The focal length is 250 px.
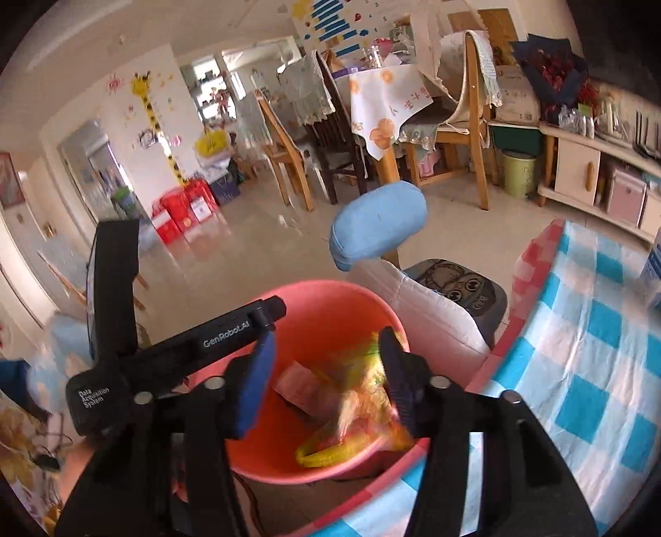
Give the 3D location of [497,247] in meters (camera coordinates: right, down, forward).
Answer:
(0.734, -0.096, 0.906)

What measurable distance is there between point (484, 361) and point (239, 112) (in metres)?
1.849

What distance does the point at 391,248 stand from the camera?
528 millimetres

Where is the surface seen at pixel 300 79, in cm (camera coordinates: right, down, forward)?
(-13.0, -93.1, 98.0)

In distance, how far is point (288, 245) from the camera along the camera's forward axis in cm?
146.9

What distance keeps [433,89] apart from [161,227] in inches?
106.59

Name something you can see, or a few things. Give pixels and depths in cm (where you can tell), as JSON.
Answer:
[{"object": "bin", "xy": [330, 291], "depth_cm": 26.9}, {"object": "blue checked tablecloth", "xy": [586, 372]}, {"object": "yellow snack bag", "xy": [351, 417]}, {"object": "grey-white padded seat", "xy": [433, 306], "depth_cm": 25.0}]

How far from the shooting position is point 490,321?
0.415 metres

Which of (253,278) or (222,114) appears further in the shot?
(222,114)

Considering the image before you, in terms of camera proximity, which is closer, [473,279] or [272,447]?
[272,447]

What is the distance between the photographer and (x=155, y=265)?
2082mm

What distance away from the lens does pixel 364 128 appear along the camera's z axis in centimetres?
98.5

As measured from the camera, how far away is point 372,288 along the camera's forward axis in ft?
1.058

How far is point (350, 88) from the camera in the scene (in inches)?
35.10

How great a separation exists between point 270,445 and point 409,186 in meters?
0.541

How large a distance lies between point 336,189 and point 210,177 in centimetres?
165.7

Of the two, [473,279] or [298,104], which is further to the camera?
[298,104]

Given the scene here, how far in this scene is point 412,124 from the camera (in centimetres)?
107.0
